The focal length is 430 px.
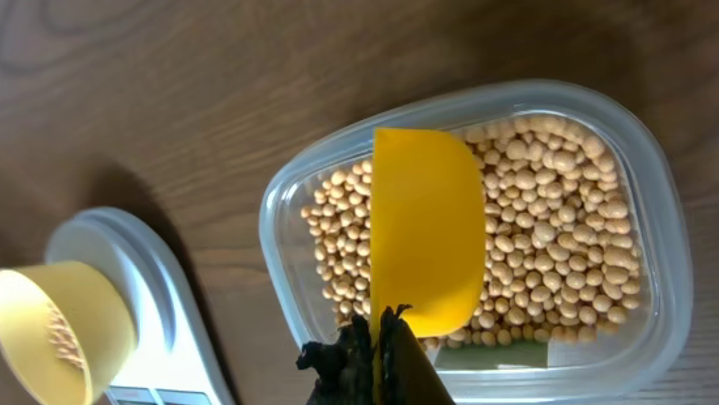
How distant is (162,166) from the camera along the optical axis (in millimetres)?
322

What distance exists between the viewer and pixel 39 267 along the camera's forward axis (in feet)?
0.976

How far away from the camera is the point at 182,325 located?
0.324 m

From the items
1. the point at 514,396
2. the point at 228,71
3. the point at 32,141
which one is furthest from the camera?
the point at 32,141

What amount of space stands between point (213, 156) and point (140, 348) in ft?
0.540

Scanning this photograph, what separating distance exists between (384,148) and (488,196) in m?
0.075

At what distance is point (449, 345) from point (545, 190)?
80mm

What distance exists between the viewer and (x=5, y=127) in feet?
1.325

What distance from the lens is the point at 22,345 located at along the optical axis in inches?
13.36

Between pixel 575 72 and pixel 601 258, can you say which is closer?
pixel 601 258

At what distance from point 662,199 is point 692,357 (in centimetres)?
12.0

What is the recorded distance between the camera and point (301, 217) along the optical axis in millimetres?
205

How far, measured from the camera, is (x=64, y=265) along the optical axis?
30.9 centimetres

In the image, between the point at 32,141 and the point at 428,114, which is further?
the point at 32,141

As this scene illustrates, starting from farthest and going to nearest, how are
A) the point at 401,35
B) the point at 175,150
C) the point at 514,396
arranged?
the point at 175,150
the point at 401,35
the point at 514,396

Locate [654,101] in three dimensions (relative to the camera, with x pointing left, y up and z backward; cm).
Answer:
(-12.6, 4.3, -17.9)

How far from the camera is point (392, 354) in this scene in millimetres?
77

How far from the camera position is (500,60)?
202 mm

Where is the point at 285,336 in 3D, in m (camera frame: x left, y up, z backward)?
(0.054, -0.098, -0.310)

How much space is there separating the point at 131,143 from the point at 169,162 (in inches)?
1.62

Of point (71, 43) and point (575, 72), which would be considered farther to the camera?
point (71, 43)

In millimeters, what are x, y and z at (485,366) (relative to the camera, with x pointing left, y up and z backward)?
(-53, -68, -175)

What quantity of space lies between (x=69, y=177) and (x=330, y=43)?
287mm
